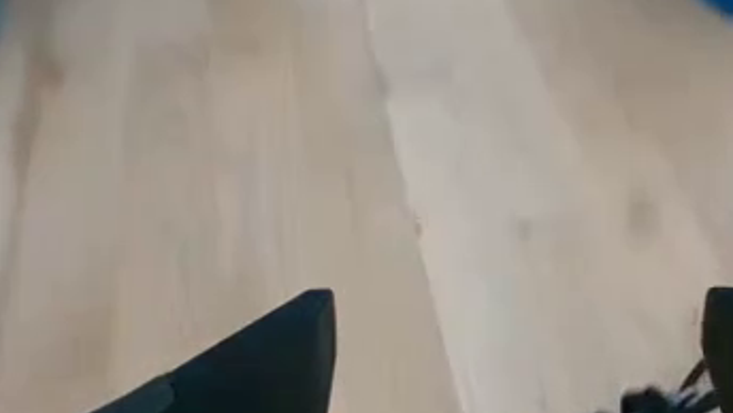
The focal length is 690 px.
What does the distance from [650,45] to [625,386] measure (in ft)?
0.718

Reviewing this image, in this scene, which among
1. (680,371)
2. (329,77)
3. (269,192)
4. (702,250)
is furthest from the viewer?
(329,77)

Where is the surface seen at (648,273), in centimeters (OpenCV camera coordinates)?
(12.8, 3.1, 30.1)

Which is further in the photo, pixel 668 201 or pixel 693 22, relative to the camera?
pixel 693 22

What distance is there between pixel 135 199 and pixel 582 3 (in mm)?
286

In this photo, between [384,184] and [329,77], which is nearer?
[384,184]

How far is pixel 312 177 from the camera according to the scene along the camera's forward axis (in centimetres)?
34.7

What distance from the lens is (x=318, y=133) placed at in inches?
14.42

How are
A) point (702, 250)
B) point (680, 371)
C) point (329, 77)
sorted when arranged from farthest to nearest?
1. point (329, 77)
2. point (702, 250)
3. point (680, 371)

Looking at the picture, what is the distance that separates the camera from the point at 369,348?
0.952 feet

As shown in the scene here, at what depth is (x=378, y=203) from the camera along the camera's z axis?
336 mm

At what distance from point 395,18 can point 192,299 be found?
0.210 metres

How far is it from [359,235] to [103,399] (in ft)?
0.407

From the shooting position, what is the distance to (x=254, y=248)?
12.78 inches

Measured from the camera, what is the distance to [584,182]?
336mm

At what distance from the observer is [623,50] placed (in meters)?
0.393

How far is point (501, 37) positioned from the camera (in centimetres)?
40.5

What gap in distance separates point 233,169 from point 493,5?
193mm

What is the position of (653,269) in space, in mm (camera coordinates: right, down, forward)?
(131, 29, 302)

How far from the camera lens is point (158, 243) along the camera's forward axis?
0.330m

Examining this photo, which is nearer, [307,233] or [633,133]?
[307,233]

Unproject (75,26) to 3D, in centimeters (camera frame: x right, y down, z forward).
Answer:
(-17.0, -10.6, 42.7)

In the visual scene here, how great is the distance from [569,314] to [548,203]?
2.39 inches
